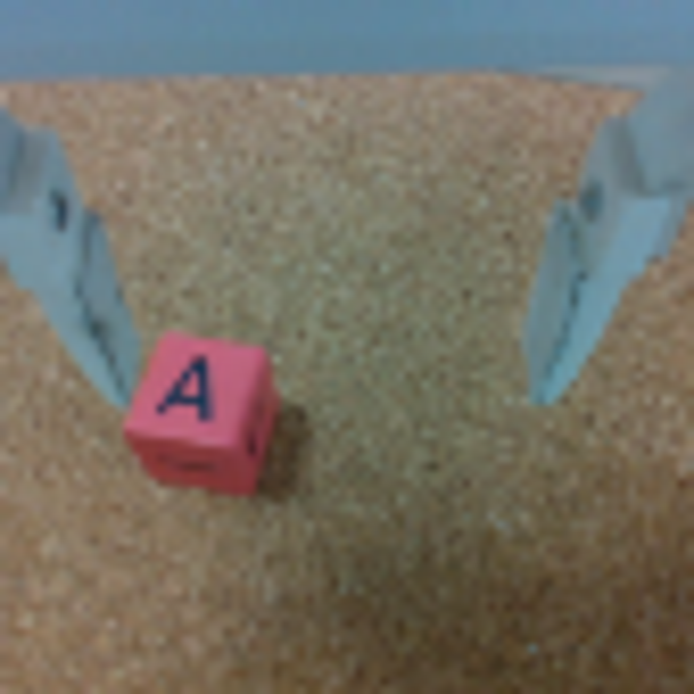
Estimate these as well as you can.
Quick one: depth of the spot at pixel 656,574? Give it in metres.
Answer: 0.254 metres
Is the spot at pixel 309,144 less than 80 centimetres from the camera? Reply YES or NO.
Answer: YES
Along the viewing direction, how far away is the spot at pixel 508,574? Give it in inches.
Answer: 10.1 inches
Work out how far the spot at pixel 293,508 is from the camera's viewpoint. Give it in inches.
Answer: 10.7 inches
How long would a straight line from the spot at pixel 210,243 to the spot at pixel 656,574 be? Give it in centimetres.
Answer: 19.4 centimetres
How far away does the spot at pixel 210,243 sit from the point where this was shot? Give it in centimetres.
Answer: 33.3 centimetres
